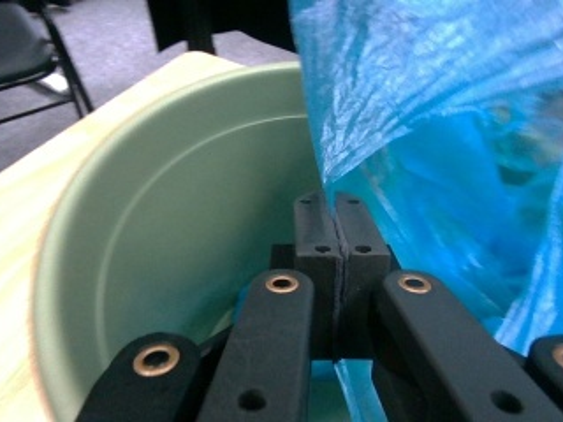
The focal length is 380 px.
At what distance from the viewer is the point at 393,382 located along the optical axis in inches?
2.73

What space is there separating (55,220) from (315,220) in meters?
0.10

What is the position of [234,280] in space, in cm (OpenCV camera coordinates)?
(-3.2, 4.7, 26.1)

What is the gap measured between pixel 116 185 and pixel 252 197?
3.65 inches

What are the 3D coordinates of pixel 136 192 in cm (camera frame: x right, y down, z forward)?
(-6.7, -0.9, 17.8)

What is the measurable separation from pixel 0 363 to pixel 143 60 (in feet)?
5.51

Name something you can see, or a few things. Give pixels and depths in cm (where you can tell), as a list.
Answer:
- green bin (173,238): 20.6 cm
- blue bag (481,130)

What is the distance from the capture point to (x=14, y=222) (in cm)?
38.1

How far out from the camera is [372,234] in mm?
88

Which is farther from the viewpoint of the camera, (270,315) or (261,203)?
(261,203)

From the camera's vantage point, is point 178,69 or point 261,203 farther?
point 178,69

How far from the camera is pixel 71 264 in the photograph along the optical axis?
0.13m

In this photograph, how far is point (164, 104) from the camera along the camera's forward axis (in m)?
0.18

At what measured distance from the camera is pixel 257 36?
4.639 ft

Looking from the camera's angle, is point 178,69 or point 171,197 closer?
point 171,197

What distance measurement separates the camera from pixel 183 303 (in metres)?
0.22

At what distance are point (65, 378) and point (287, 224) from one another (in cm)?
17.6

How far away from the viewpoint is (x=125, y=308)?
6.51 inches
